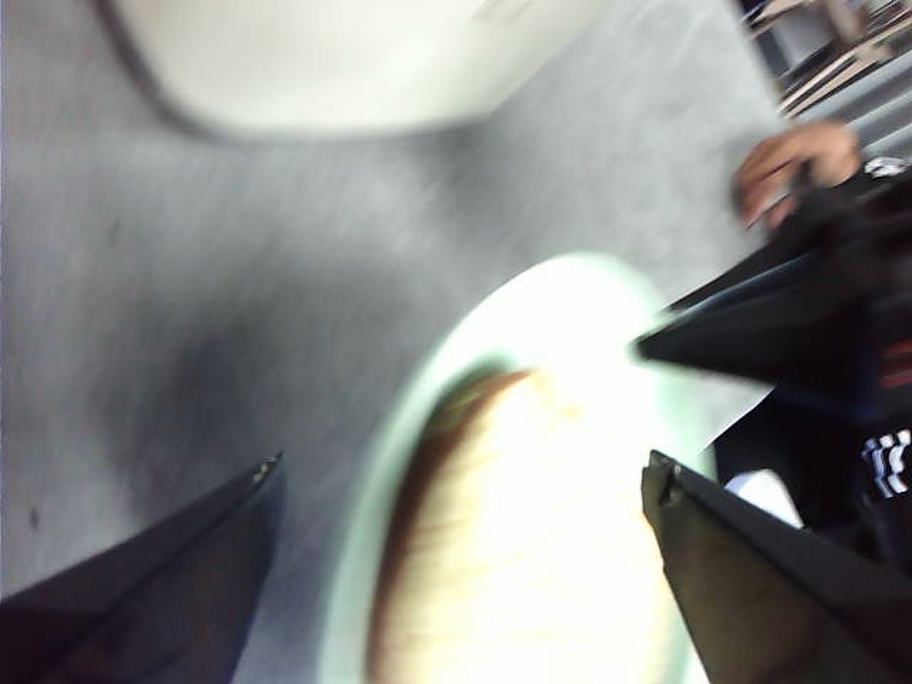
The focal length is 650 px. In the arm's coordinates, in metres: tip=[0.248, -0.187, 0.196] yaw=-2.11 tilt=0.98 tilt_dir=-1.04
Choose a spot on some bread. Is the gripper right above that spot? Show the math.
Bread: pixel (529, 569)
Spot straight below the gripper: (429, 487)
Error right in the image ≈ 0.033 m
Error up in the image ≈ -0.015 m
Image right, in the arm's axes = (cos(yaw), sin(yaw)) = (cos(-2.11), sin(-2.11)) = (-0.513, -0.858)
Image up, in the arm's axes = (-sin(yaw), cos(yaw)) = (0.858, -0.513)
Move = error right × image right + error up × image up = 0.033 × (-0.513, -0.858) + (-0.015) × (0.858, -0.513) = (-0.030, -0.021) m
New position = tip + move = (0.248, -0.187) + (-0.030, -0.021) = (0.218, -0.208) m
Distance to move = √((-0.030)² + (-0.021)²) = 0.037 m
Lined up (within 0.02 m)? 0.037 ≥ 0.02, so no
